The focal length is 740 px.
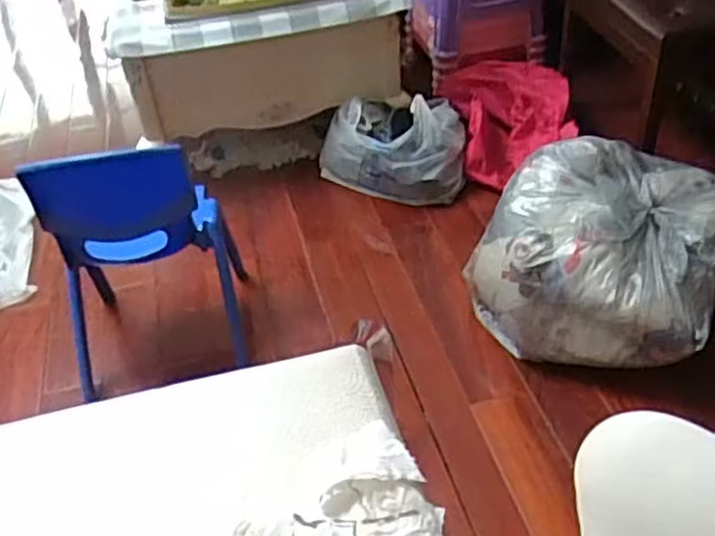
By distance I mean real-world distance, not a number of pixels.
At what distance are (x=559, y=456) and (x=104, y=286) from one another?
1055 mm

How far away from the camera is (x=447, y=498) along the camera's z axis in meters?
1.346

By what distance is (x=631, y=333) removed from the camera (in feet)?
4.494

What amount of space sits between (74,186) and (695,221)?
116.2 cm

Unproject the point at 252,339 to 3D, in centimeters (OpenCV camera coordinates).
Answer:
(-24.1, 16.3, 168.5)

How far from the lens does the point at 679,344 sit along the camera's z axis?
4.456ft

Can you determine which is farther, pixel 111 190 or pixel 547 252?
pixel 547 252

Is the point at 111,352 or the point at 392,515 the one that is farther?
the point at 111,352

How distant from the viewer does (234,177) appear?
2125 millimetres

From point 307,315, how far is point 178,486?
126.4 centimetres

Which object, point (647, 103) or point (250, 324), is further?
point (647, 103)

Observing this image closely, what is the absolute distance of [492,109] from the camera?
2.099 m

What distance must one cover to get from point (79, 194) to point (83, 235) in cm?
9.4

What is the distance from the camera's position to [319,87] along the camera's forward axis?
2.100m

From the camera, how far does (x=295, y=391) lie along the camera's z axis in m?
0.511

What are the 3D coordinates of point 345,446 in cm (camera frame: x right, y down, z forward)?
(-0.8, 11.3, 46.8)

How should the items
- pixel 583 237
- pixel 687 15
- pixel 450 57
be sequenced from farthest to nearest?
pixel 450 57 → pixel 687 15 → pixel 583 237

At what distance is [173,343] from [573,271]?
3.040ft

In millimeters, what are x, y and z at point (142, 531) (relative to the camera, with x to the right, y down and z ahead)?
(-128, 156, 437)

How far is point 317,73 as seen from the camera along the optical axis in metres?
2.043

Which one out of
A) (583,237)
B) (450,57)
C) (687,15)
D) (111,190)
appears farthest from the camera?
(450,57)

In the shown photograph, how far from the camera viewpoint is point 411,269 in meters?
1.801
